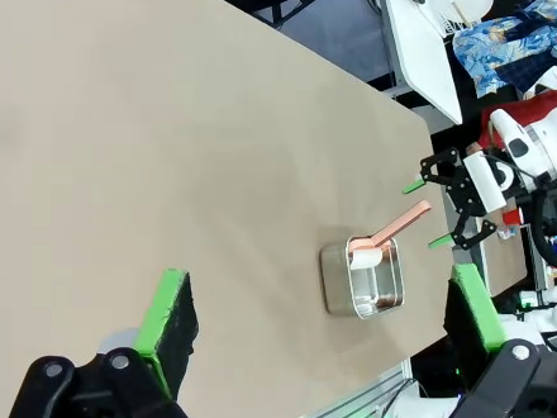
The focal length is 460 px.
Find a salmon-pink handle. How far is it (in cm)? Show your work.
Position in the image: (423, 207)
Endpoints: (371, 244), (428, 203)
Span in the image = √((428 − 371)² + (244 − 203)²) = 70 px
Actual span ≈ 10.7 cm
Depth = focal length × actual span ÷ span in the image = 460 × 10.7 ÷ 70 = 70.3 cm
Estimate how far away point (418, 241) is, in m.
1.024
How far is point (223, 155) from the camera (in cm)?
56.8
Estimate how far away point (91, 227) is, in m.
0.387
